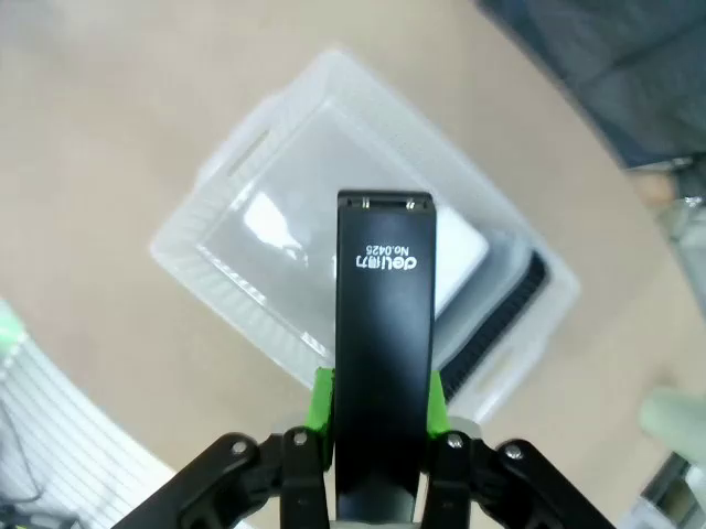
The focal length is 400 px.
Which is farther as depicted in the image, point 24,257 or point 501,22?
point 501,22

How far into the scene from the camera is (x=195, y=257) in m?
0.334

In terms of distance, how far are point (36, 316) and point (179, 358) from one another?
17.2 cm

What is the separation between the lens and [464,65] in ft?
1.191

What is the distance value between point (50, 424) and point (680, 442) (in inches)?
34.54

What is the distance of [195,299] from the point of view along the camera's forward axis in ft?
1.132

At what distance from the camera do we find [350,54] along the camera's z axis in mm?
349

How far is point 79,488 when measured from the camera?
0.466m

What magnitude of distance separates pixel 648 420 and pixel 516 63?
0.488 metres

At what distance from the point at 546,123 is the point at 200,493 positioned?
0.443m

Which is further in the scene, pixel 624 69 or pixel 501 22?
pixel 501 22

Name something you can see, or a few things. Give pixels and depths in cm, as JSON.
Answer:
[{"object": "stapler", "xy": [381, 365], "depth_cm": 11.0}, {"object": "pouch", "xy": [510, 263], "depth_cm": 28.7}]

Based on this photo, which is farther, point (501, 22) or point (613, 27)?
point (501, 22)

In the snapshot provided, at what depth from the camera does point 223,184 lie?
11.64 inches

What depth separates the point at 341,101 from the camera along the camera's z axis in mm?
342

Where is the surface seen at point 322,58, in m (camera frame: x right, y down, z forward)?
(-0.024, -0.167, 0.277)

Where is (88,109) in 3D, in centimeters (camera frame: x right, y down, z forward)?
(-27.0, -16.8, 31.8)

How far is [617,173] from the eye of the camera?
0.393 meters
